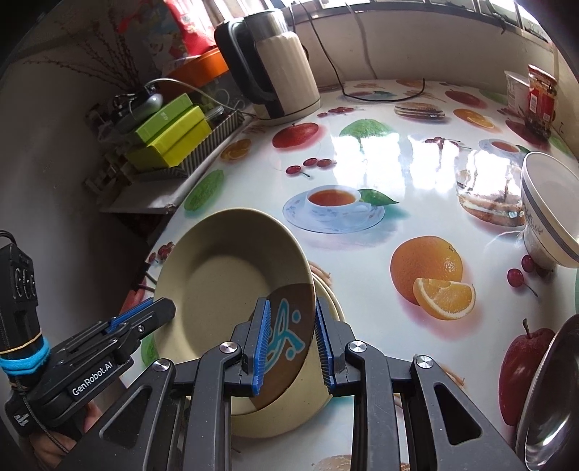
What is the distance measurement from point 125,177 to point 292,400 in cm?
83.1

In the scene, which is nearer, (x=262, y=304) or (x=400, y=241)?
(x=262, y=304)

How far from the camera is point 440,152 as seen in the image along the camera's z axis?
217mm

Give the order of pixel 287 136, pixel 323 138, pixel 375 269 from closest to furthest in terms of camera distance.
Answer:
pixel 375 269 < pixel 323 138 < pixel 287 136

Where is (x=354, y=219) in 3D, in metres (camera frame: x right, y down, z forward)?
(0.063, -0.026, 0.209)

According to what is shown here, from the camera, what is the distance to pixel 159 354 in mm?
141

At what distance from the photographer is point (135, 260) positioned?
0.892 meters

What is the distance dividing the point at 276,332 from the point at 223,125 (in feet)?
1.605

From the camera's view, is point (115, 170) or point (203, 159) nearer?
point (203, 159)

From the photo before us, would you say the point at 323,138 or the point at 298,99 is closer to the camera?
the point at 323,138

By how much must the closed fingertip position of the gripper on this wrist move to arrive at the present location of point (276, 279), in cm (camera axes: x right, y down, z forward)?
(-0.9, -1.7, 0.3)

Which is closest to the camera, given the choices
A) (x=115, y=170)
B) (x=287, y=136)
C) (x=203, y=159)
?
(x=287, y=136)

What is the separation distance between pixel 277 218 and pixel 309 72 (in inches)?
12.77

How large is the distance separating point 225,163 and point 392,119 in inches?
11.70

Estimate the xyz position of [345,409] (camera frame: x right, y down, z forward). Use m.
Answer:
(0.039, 0.114, 0.121)

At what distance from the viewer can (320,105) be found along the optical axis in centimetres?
38.9

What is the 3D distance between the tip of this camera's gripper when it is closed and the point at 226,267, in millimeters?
59

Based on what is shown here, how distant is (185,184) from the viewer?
0.402 m

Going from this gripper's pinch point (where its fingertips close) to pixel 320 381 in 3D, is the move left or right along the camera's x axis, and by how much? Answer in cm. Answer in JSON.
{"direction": "right", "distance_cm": 1.8}

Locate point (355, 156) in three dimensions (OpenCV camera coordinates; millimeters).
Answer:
(85, -115, 261)

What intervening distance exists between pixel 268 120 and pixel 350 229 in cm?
31.7

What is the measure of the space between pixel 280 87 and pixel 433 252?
1.201 feet

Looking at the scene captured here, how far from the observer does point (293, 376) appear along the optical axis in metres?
0.095

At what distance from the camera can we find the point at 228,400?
0.060m

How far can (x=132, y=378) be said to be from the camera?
0.624 feet

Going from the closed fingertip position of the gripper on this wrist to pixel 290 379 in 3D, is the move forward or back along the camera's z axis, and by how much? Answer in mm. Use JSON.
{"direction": "back", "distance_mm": 34}

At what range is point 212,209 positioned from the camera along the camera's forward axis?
0.999ft
